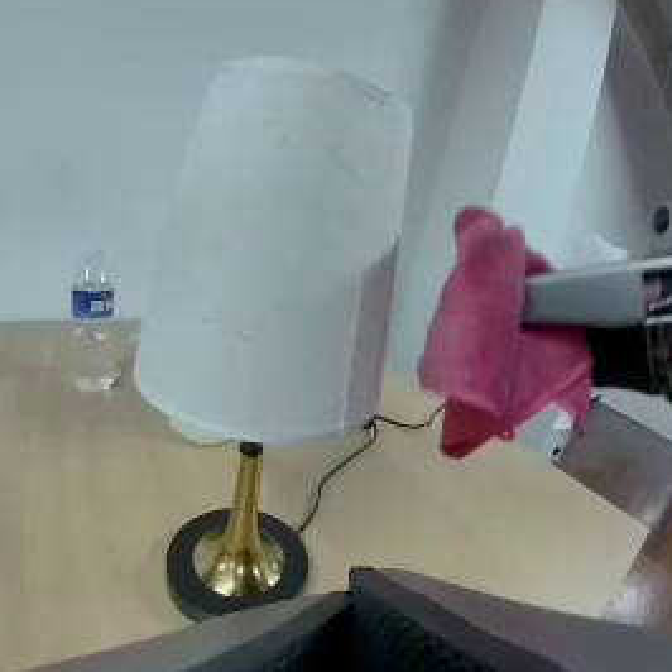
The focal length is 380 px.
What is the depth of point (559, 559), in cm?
43.0
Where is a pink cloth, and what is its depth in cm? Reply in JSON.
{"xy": [488, 334], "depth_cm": 16.9}
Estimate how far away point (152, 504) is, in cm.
38.0
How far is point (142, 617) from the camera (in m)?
0.262
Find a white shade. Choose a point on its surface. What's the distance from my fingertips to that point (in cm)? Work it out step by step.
Where the fingertips would meet: pixel (372, 559), depth ≈ 11.0 cm
White shade: pixel (271, 251), depth ≈ 15.8 cm
Forward = object depth − fingertip depth = 15.8 − 11.0 = 4.8 cm
Right of the fingertips ≈ -4.0 cm
Down from the fingertips ≈ -11.1 cm
Distance = √(forward² + right² + down²) = √(4.8² + (-4.0)² + (-11.1)²) = 12.7 cm
